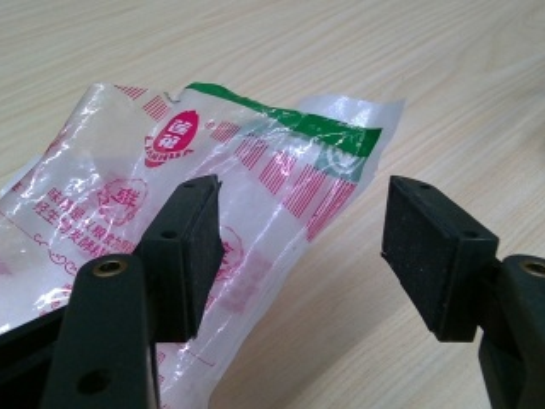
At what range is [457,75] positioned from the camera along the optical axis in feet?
0.831

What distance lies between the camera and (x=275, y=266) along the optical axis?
12.8 centimetres

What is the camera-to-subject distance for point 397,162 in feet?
0.688

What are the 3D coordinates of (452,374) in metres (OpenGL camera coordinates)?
(0.072, -0.068, -0.146)

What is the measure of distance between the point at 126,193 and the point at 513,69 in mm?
269

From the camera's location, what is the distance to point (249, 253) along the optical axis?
0.422 feet

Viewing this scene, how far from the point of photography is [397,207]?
99 mm

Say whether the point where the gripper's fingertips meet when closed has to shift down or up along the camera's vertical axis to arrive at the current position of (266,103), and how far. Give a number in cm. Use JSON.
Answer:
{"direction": "up", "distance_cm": 6.9}

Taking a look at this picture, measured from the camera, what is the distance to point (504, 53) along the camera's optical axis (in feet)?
0.872

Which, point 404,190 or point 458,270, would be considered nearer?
point 458,270

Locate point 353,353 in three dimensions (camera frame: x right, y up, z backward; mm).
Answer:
(34, -62, -153)

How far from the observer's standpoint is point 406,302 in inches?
6.42

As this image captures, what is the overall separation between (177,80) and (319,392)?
21.6 cm

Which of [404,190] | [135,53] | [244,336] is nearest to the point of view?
[404,190]

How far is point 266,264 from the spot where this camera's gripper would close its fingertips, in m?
0.029

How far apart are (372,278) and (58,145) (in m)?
0.142

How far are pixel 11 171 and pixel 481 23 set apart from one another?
0.352m

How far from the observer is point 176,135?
0.480 feet

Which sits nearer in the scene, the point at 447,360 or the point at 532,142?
the point at 447,360

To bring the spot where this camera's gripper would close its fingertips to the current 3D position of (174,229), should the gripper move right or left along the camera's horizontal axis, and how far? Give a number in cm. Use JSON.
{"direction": "left", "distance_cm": 3.2}

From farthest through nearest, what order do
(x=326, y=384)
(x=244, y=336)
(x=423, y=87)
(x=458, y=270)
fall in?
(x=423, y=87), (x=326, y=384), (x=244, y=336), (x=458, y=270)

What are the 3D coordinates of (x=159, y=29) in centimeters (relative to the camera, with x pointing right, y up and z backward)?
(-9.2, 14.2, -30.1)

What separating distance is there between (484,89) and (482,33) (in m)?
0.071

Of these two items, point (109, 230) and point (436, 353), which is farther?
point (436, 353)

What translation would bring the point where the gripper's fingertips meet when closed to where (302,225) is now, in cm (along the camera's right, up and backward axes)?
(-0.2, -0.5, -1.8)

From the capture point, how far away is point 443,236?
0.077 m
